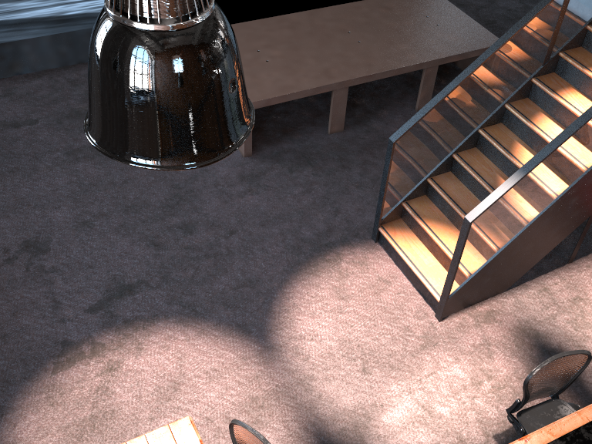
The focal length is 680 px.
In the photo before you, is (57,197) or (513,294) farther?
(57,197)

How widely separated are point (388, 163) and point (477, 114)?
3.34 ft

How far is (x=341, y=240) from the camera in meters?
6.97

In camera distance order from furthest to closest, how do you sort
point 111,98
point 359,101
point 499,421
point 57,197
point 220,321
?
point 359,101 > point 57,197 > point 220,321 > point 499,421 > point 111,98

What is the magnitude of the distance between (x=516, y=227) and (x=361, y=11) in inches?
173

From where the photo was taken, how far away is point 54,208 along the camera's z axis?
7119mm

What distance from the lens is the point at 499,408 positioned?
5.63 m

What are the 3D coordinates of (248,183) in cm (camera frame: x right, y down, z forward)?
(-52, -42, 754)

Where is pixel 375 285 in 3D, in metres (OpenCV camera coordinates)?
(0.76, 0.61, 6.55)

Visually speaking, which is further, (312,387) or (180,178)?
(180,178)

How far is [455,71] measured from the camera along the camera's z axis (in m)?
9.49

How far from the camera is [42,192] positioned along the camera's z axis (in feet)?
23.9

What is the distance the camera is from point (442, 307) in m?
6.14

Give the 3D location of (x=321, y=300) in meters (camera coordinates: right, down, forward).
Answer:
(0.24, 0.73, 6.39)

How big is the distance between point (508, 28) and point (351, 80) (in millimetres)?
4003

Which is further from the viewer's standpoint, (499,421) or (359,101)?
(359,101)

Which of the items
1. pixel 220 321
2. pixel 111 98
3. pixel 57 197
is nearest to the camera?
pixel 111 98

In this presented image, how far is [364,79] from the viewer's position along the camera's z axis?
26.0 feet

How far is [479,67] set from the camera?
5965 millimetres

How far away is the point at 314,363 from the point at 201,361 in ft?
3.14

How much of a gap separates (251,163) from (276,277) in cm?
174

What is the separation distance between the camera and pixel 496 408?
5.62 meters

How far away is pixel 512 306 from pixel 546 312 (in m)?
0.32
